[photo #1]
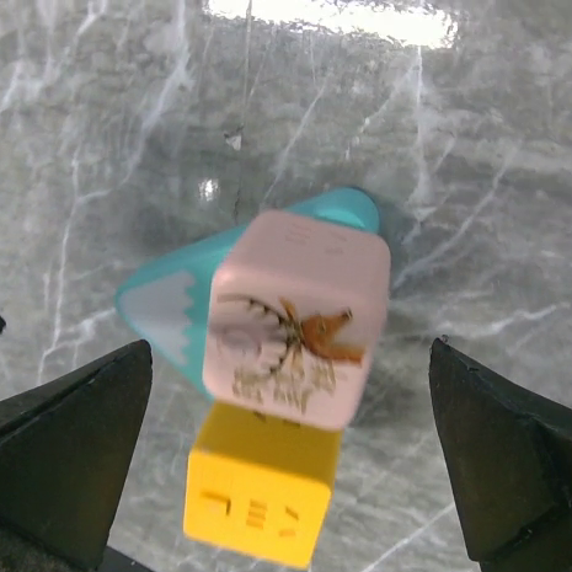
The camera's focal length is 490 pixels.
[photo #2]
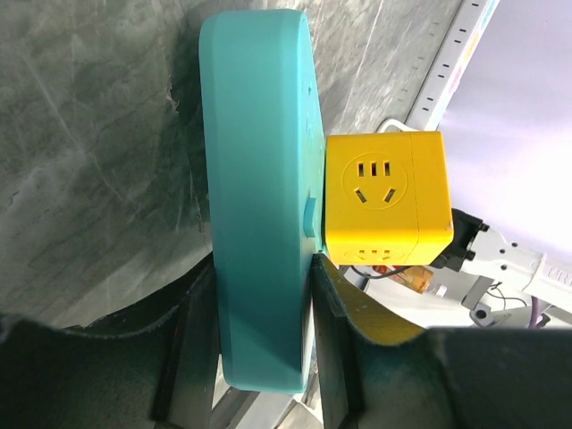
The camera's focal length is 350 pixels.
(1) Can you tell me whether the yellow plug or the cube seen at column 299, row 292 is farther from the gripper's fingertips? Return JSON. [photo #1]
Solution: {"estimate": "yellow plug"}
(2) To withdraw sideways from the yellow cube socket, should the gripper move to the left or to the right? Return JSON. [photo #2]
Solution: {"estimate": "left"}
